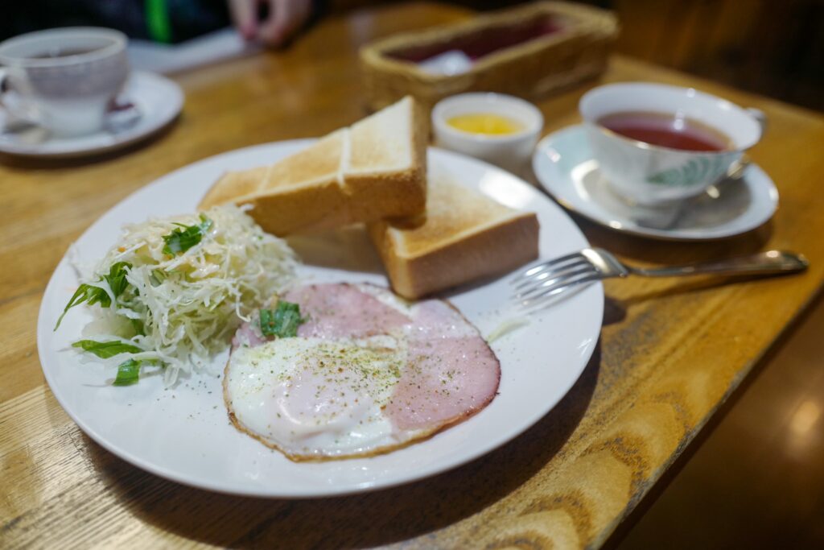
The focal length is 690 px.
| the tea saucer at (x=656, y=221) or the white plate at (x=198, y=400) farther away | the tea saucer |
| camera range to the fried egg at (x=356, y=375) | 30.4 centimetres |
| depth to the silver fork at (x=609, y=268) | 35.4 centimetres |
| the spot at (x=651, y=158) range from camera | 39.5 centimetres |
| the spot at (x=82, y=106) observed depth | 48.0 centimetres |
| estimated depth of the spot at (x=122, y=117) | 52.0 centimetres |
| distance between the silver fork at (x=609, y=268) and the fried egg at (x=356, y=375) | 14.4 centimetres |
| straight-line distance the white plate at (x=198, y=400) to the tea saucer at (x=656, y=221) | 28.7 centimetres |
